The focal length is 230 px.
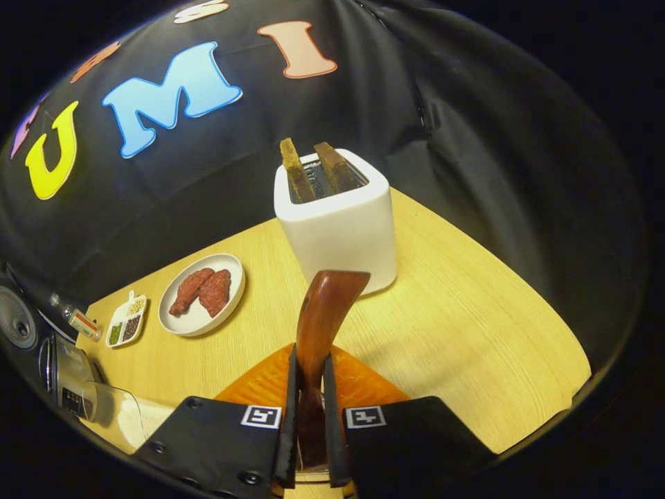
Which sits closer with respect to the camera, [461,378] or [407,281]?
[461,378]

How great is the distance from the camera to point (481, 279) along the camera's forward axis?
0.258m

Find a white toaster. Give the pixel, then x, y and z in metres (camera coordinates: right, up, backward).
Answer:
(338, 221), at (0.006, 0.029, -0.199)

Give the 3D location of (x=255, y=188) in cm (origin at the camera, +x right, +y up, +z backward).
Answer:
(-20.7, 19.1, -56.2)

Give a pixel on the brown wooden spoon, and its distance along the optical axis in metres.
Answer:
(321, 315), 0.104 metres

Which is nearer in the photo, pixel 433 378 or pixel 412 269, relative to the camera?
pixel 433 378

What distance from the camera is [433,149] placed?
59.7 centimetres

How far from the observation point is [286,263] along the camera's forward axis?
0.393 metres

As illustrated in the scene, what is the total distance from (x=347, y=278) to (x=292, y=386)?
0.068 m

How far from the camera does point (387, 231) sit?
8.83 inches

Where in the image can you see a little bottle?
[75,320]

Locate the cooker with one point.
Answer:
[64, 374]

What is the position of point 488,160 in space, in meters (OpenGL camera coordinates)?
(0.459, 0.292, -0.474)

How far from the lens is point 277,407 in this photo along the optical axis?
70mm

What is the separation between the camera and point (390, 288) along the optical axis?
0.293m

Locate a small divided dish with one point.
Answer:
(125, 324)

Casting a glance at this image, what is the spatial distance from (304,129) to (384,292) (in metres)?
0.519

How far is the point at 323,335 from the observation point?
0.108 m

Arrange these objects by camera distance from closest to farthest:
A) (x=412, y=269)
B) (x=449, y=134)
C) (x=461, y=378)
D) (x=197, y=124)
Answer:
(x=461, y=378), (x=412, y=269), (x=197, y=124), (x=449, y=134)

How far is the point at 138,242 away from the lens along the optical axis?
47.4 centimetres

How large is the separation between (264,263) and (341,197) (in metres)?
0.267

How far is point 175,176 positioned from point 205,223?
0.180m
